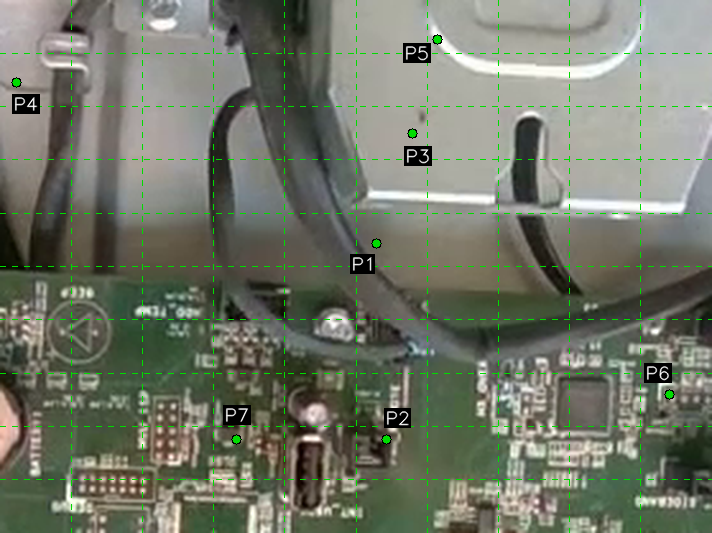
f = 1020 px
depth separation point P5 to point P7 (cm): 7.5
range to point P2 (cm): 20.3
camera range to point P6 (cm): 21.7
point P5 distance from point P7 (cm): 10.2
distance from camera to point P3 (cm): 12.3
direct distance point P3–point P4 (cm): 11.9
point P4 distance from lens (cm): 20.9
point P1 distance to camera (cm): 21.8
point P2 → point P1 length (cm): 4.2
